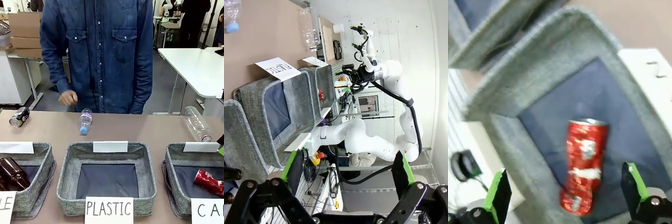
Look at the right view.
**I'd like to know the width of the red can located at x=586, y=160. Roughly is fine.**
Roughly 46 millimetres.

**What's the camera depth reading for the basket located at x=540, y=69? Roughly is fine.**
Roughly 288 millimetres.

